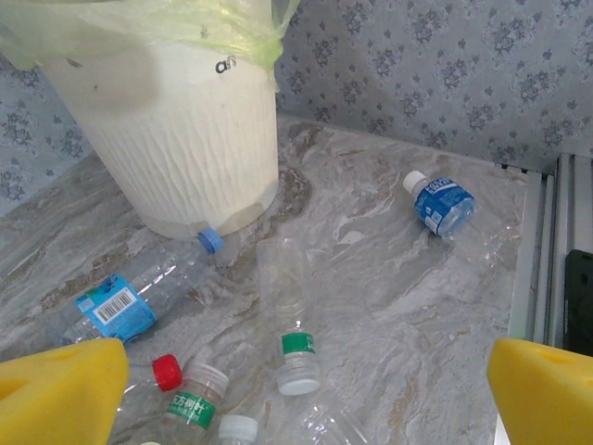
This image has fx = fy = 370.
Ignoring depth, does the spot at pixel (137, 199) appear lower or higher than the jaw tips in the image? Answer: higher
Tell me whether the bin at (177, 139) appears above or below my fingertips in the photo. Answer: above
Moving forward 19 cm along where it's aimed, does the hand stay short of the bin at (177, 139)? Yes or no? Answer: yes
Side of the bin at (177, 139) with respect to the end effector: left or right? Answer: left
